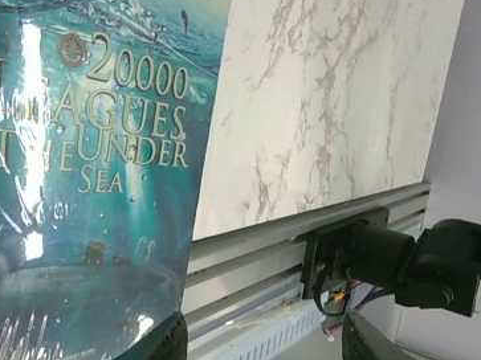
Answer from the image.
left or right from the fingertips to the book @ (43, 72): left
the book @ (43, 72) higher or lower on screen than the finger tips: higher
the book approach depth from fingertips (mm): 92
